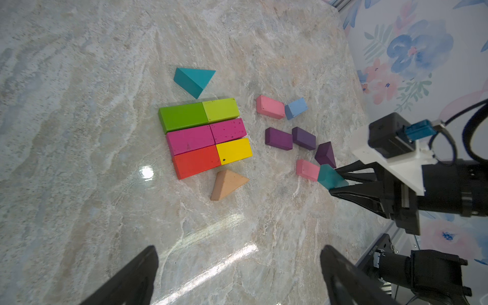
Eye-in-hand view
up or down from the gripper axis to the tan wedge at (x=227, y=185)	down
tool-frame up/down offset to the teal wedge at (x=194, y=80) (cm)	up by 6.7
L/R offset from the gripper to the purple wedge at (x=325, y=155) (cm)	right by 18.5
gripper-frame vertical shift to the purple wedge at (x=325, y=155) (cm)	down by 7.9
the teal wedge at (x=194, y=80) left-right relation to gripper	left
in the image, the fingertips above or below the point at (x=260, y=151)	below
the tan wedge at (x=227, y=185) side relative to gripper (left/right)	left
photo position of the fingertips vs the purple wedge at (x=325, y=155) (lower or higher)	lower
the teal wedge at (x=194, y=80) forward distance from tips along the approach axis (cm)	19.0
